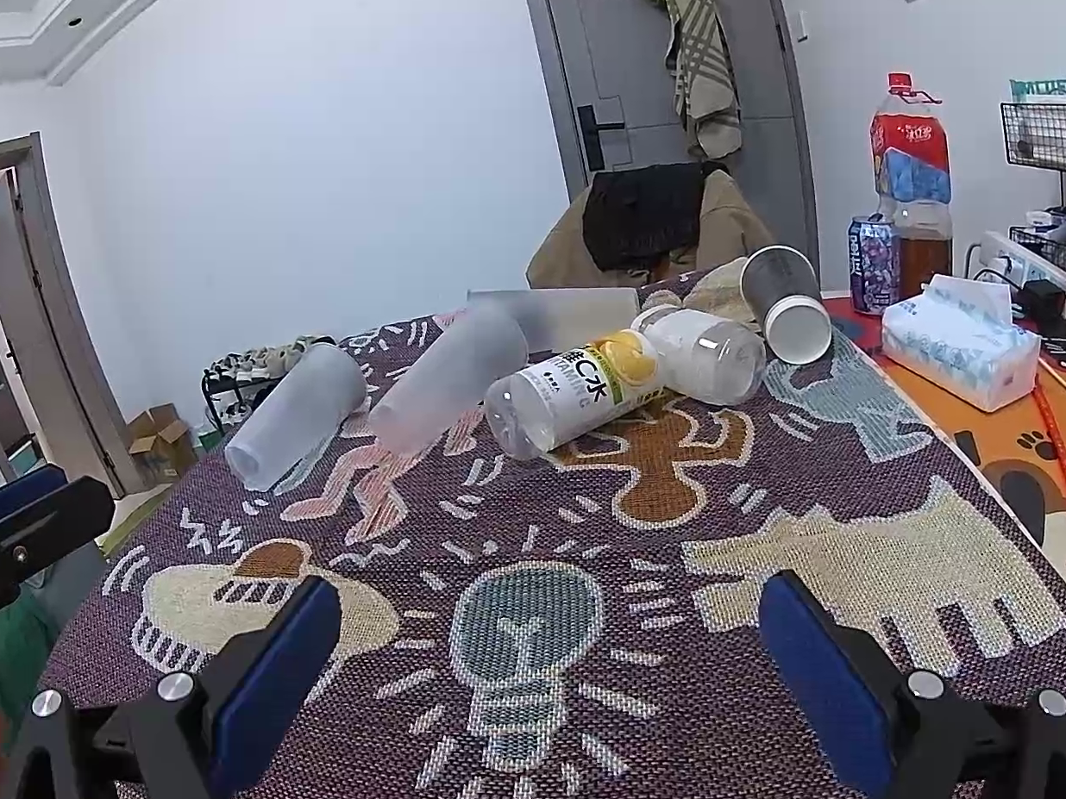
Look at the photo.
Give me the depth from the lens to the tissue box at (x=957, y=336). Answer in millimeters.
336
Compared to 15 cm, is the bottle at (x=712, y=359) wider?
Nope.
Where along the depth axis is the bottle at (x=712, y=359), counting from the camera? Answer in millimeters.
386
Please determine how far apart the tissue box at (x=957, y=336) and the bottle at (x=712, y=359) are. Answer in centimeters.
22.0
